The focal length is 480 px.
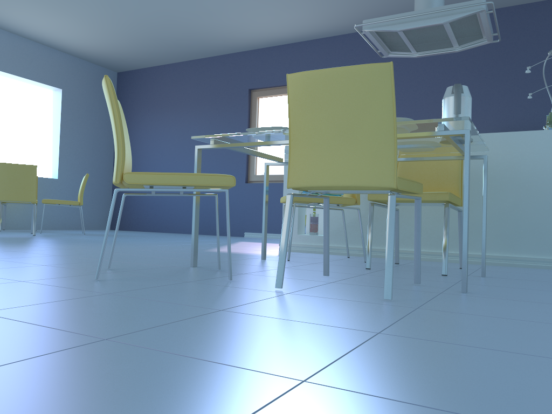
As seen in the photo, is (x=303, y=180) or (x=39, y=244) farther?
(x=39, y=244)

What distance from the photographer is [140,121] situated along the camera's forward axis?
7.31 m

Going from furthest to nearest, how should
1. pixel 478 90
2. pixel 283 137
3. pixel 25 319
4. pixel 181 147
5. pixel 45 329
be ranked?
pixel 181 147 > pixel 478 90 > pixel 283 137 > pixel 25 319 > pixel 45 329

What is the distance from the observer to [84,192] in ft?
23.3

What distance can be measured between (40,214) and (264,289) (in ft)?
19.2

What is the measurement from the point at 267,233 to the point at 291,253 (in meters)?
2.76

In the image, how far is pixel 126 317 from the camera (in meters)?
1.03

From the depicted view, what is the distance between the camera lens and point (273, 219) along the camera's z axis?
20.1ft

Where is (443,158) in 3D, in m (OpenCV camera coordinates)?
(0.79, -0.23, 2.26)

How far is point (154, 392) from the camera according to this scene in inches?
23.5

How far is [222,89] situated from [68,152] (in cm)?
239

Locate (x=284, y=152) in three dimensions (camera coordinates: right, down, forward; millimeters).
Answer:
(44, -282, 2490)

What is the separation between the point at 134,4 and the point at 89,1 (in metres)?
0.47

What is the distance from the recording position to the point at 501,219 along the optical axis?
2851 mm

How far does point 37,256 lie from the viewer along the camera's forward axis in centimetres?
242

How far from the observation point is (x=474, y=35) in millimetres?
3409

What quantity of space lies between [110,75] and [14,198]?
135 inches

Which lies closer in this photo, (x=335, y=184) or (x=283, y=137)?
(x=335, y=184)

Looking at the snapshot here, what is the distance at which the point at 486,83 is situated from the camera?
4968 mm

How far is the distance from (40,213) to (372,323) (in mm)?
6380

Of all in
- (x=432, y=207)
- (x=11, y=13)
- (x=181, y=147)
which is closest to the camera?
(x=432, y=207)

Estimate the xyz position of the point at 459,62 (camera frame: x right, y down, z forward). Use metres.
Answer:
(1.96, -1.55, 5.11)

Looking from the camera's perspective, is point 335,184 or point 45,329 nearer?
point 45,329
